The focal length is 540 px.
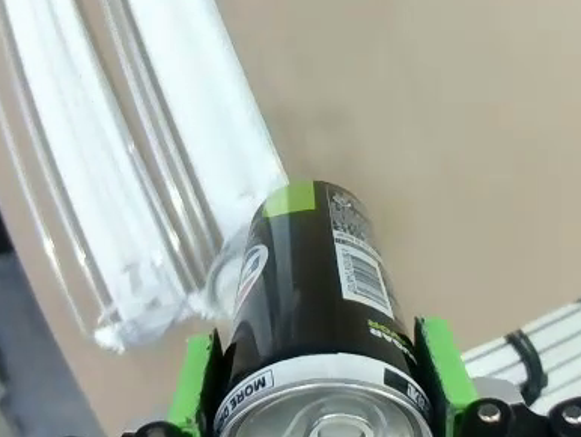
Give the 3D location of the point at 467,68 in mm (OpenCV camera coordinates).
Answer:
(152, -129, 439)

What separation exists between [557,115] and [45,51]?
0.465 m

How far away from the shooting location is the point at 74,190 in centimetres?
46.1

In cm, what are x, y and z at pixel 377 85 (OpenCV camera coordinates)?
(7.3, -11.2, 44.4)

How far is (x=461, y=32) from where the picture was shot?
1.427ft

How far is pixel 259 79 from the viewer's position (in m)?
0.446

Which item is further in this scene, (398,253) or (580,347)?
(580,347)

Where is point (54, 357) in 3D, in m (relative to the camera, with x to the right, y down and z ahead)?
(-0.683, 0.405, 1.447)

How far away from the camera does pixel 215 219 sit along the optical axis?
45.9cm

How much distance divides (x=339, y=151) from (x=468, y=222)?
12.9cm

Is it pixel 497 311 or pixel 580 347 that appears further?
pixel 580 347

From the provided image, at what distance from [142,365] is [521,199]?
1.234 ft

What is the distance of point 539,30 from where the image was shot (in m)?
0.432

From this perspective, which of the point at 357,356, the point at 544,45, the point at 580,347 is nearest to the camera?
the point at 357,356

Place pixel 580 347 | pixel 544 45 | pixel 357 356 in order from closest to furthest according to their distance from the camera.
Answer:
pixel 357 356 → pixel 544 45 → pixel 580 347

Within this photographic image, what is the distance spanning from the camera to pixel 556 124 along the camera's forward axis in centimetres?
44.2

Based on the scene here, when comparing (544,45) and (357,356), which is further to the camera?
(544,45)

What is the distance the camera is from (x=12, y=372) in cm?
146.2

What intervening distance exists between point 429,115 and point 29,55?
0.364 metres

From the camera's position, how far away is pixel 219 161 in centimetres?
45.2

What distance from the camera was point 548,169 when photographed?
44.7cm

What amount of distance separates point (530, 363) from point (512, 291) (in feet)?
0.667

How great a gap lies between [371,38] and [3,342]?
147.0 centimetres
